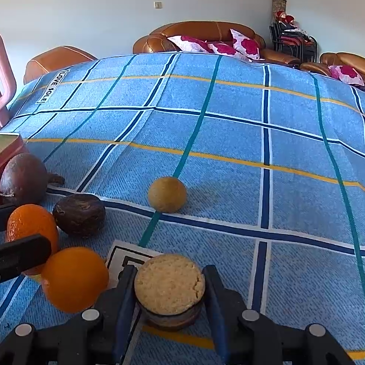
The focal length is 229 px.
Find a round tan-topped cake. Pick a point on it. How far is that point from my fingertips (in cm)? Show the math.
Where the fingertips would meet: pixel (169, 275), depth ≈ 12.9 cm
Round tan-topped cake: pixel (170, 285), depth ≈ 10.0 cm
Ahead = object depth - fingertip depth = 10.0 - 12.9 = -2.9 cm
Right of the fingertips ≈ 0.0 cm
Down from the fingertips ≈ -0.4 cm
Total distance = √(ahead² + right² + down²) = √((-2.9)² + 0.0² + (-0.4)²) = 2.9 cm
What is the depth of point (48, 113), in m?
0.321
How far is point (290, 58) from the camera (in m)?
2.332
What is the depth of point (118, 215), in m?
0.168
